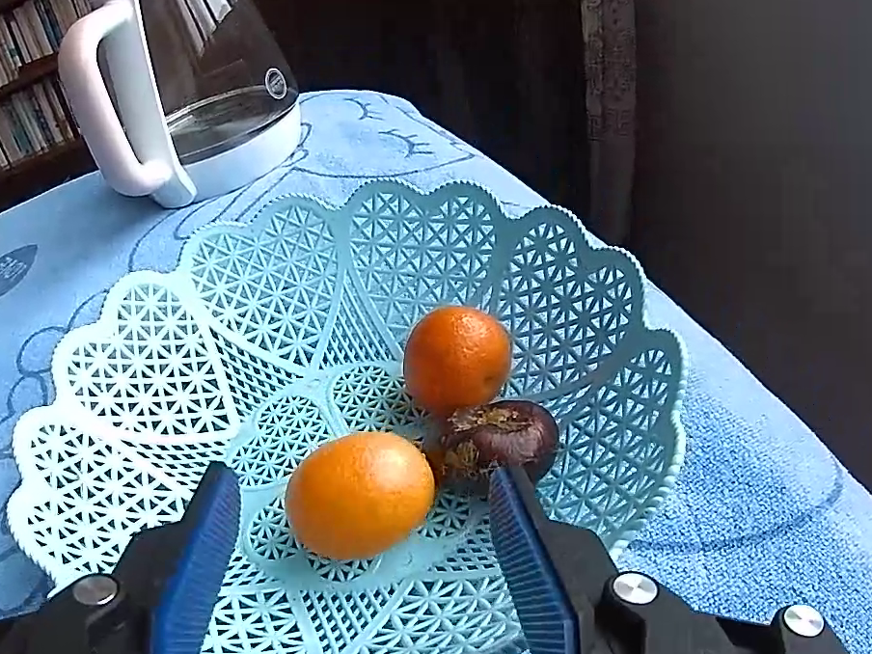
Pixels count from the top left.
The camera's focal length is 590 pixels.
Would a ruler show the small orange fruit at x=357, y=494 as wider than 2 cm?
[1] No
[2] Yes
[2] Yes
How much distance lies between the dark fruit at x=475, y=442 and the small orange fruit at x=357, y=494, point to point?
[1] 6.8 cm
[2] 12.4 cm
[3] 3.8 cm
[3] 3.8 cm
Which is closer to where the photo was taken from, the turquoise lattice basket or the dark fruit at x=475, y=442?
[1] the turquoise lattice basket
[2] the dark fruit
[2] the dark fruit
